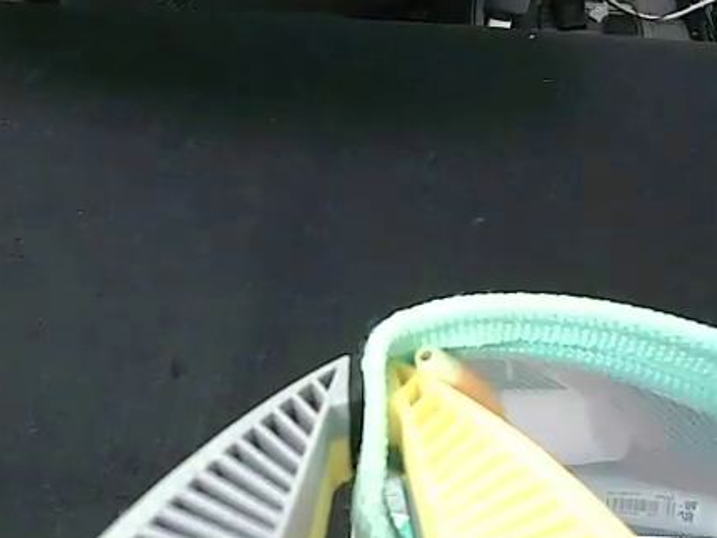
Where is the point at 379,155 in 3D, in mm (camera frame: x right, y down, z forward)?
(9, -48, 320)

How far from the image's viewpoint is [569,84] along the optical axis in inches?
12.97

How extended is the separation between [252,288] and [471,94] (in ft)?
0.418

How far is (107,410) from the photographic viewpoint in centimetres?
28.6

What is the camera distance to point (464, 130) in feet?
1.060

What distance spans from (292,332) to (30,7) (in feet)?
0.648

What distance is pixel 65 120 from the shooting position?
13.04 inches

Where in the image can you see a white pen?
(691, 520)

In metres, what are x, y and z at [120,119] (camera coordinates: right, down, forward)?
(-0.101, -0.064, 0.331)

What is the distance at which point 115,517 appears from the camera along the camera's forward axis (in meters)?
0.273

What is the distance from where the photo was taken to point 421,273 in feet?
0.986

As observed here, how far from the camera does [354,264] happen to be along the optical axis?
0.995 ft

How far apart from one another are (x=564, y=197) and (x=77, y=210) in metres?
0.199

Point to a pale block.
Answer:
[557,405]

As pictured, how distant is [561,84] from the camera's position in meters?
0.330

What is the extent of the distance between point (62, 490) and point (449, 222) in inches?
6.85
